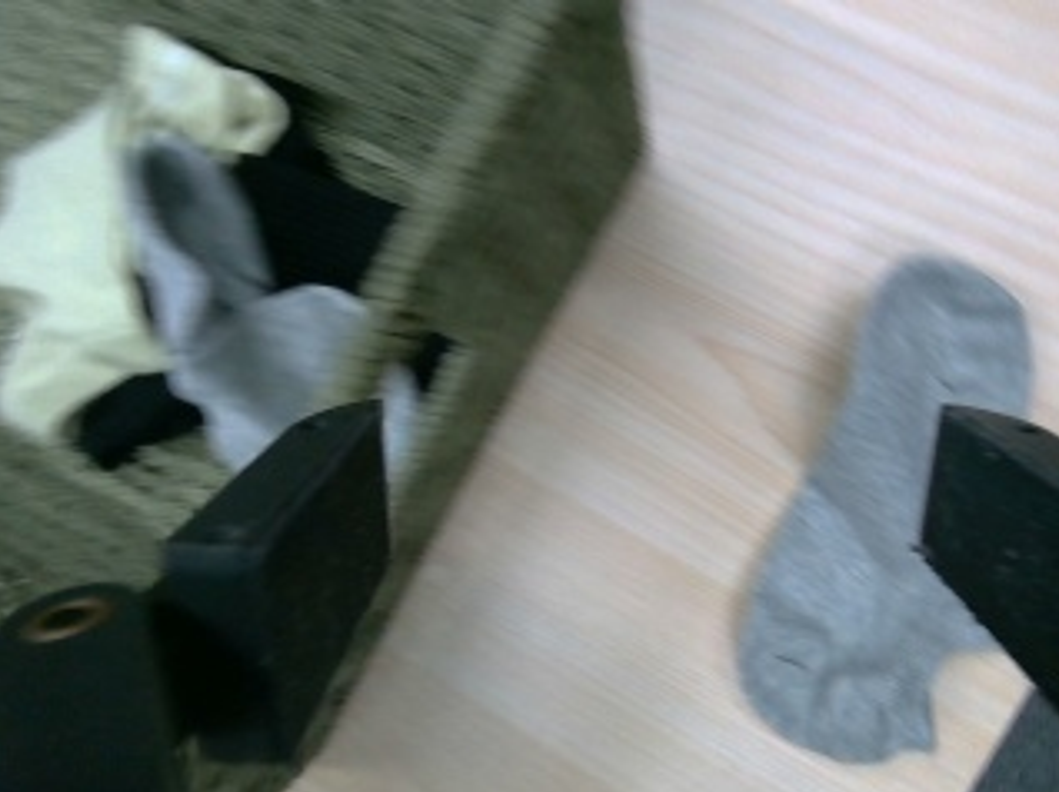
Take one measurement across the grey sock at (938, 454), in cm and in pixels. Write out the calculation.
True size ~ 15.5 cm
Edge pixels: (816, 750), (1005, 295)
Size in the image = sqrt((1005 - 816)**2 + (750 - 295)**2) = 493 px
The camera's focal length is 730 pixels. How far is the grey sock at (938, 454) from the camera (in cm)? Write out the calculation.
Distance from the camera = focal length * true size / size in the image = 730 * 15.5 / 493 = 23.0 cm
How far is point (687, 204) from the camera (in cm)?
24.8
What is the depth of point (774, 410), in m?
0.243
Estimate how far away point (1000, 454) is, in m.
0.081
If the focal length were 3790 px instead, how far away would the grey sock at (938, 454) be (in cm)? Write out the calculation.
Distance from the camera = focal length * true size / size in the image = 3790 * 15.5 / 493 = 119.2 cm
